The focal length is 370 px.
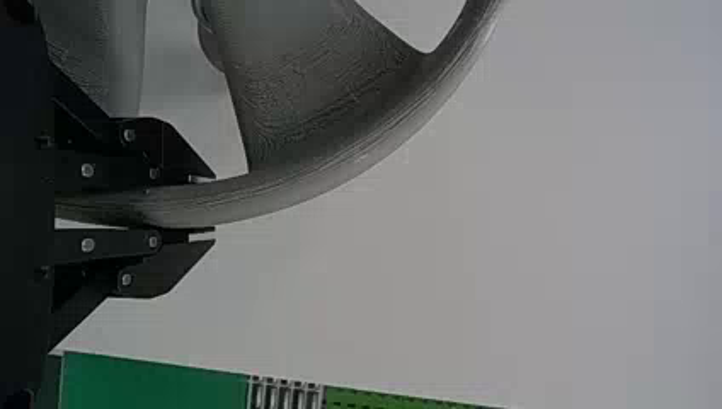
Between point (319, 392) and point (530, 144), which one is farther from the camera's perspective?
point (319, 392)

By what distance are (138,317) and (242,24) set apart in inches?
12.41

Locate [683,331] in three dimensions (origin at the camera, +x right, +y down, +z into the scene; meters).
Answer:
(0.304, 0.117, 0.345)

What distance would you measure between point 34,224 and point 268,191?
5.8cm

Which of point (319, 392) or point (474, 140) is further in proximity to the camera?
point (319, 392)

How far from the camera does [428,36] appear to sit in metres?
0.329

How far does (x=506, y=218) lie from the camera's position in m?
0.340

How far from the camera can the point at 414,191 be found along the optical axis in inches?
13.33

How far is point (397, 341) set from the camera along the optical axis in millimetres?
347

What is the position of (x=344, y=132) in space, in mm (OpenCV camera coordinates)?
(-6, -27, 131)

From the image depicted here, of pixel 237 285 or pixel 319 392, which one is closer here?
pixel 237 285

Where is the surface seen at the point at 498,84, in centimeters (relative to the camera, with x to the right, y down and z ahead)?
(12.3, -11.2, 33.2)

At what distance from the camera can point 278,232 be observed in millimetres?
341

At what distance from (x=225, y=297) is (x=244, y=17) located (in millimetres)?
270

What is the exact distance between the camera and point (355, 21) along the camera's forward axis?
14.9 cm

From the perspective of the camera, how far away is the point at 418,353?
348 millimetres

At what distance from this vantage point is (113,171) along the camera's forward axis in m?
0.106

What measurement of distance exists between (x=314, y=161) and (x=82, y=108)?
2.62 inches

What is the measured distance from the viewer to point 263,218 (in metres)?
0.340

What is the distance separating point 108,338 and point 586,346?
0.456 metres

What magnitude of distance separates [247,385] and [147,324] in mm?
841
